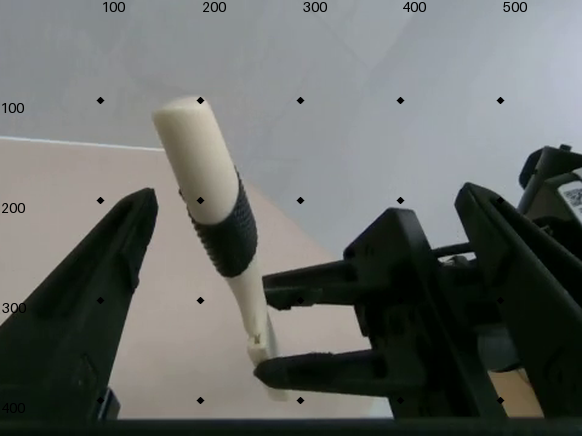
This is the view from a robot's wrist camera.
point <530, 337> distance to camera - 0.10 m
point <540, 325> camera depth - 0.09 m
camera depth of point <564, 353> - 0.08 m
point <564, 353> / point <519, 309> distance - 0.02 m
